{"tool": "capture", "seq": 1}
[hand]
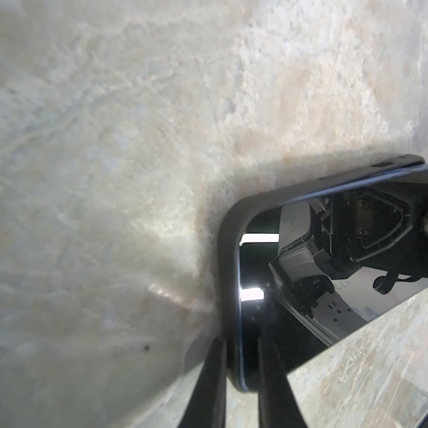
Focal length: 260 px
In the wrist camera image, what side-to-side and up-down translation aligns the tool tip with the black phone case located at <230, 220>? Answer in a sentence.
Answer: The end effector points straight at the black phone case located at <230, 220> after shifting 0.3 centimeters to the left and 4.3 centimeters up.
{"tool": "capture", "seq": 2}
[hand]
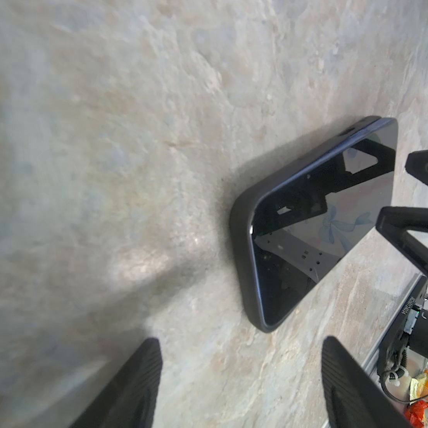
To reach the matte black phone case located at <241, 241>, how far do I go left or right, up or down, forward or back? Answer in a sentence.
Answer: For the jaws to reach the matte black phone case located at <241, 241>, they need to travel 0.1 centimeters to the right, 2.5 centimeters up and 2.9 centimeters forward.
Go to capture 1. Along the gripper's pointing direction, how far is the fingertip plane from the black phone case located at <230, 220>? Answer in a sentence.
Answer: Projected onto the approach axis, the distance from the fingertips to the black phone case located at <230, 220> comes to 1.4 centimeters.
